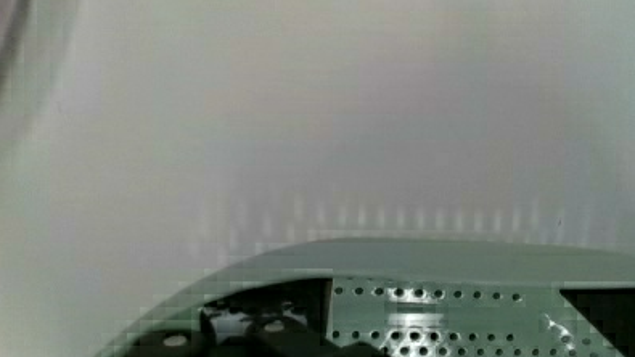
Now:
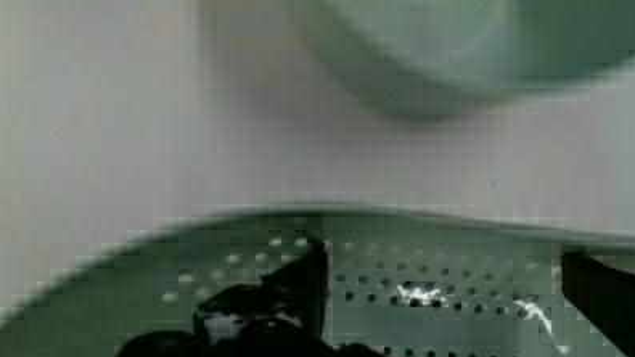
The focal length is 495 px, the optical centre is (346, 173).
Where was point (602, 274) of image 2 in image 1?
moved
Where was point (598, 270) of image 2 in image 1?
moved
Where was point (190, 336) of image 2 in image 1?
on the gripper
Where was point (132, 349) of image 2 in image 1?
on the gripper
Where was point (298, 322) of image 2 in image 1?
on the gripper
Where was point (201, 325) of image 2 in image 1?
on the gripper
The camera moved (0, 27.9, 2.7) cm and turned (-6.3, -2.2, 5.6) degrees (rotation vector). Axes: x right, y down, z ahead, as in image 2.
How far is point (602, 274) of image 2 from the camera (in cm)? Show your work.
Match in image 1: it moved, so can't triangulate
Depth by eye: about 14.8 cm
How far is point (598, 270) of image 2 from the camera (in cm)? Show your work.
Match in image 1: it moved, so can't triangulate
Depth by eye: about 15.1 cm
